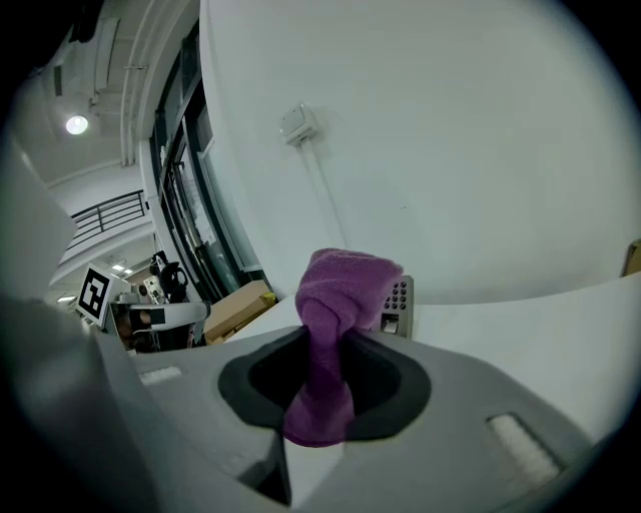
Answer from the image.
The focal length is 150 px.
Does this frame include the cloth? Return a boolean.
True
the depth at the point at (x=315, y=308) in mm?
Around 82 mm.
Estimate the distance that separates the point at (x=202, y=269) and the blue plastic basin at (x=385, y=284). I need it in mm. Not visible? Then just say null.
null
